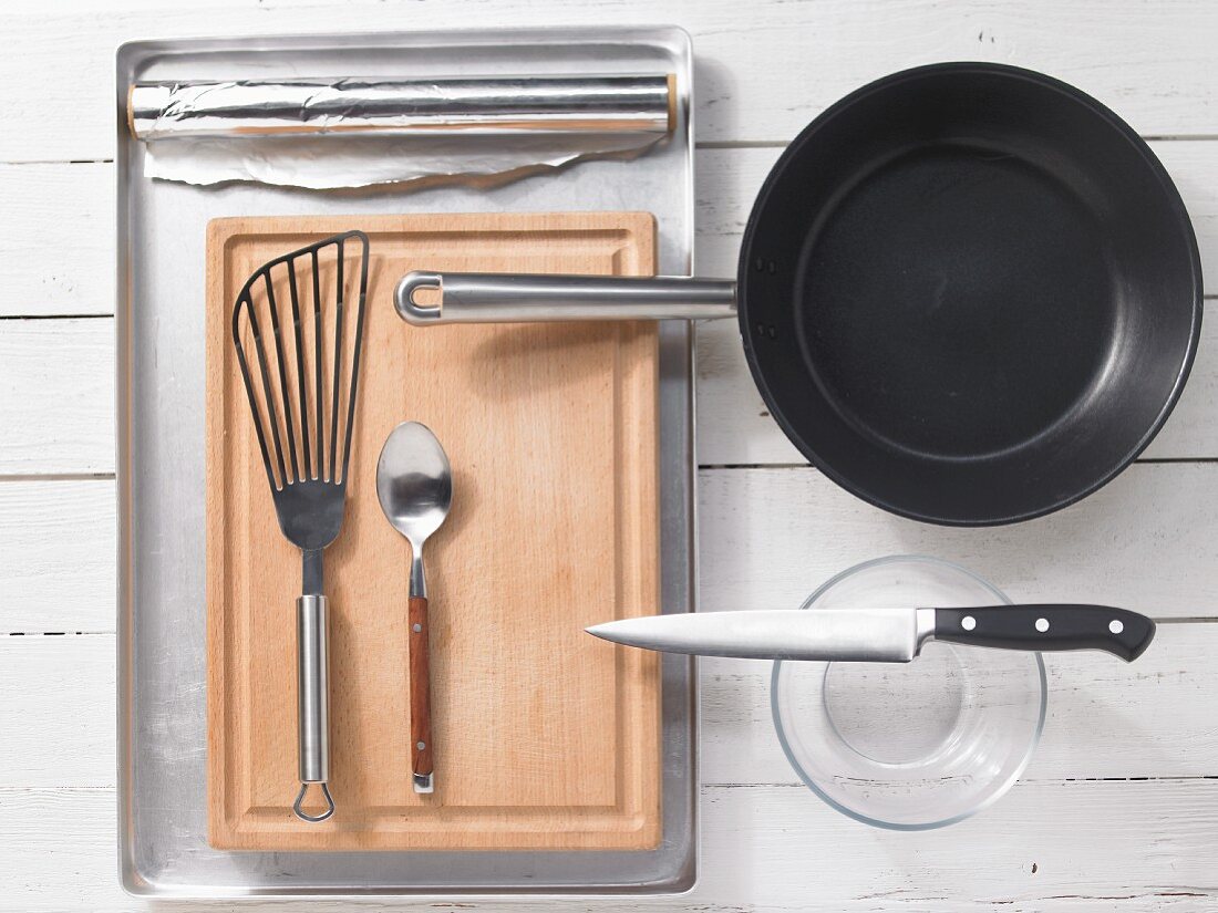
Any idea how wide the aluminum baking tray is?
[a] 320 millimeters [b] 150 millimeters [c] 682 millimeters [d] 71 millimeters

a

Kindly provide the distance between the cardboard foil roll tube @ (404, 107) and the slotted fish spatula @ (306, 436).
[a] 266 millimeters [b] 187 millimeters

b

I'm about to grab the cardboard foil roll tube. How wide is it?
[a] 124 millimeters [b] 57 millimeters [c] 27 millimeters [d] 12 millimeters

c

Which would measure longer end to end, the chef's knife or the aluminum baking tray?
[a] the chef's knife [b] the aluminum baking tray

b

